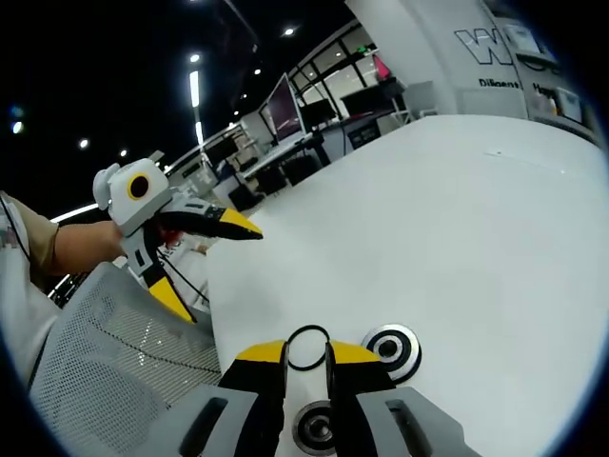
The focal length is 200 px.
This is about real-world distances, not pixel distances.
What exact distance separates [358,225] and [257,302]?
172 millimetres

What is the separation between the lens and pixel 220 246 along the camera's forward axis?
0.470 meters

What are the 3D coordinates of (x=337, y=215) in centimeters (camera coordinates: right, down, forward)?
(4.9, -4.2, 32.6)

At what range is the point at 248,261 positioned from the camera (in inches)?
13.24

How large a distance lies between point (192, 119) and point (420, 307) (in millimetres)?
4331

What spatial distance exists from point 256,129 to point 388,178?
4.937 m

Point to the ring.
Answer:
[306,347]

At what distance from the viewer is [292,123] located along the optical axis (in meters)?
0.609

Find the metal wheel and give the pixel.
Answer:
(314, 429)

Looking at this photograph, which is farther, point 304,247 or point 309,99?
point 309,99

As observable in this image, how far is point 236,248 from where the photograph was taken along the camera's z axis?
0.410 meters

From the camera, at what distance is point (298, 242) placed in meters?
0.312

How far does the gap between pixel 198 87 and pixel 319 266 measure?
3.273 metres

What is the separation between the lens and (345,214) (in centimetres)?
31.6

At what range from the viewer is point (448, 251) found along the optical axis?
167 millimetres

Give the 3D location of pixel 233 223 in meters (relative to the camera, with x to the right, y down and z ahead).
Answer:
(-0.072, -0.017, 0.186)

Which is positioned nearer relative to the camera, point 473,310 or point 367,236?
point 473,310

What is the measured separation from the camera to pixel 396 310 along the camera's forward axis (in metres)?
0.151

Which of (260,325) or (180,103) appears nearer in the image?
(260,325)
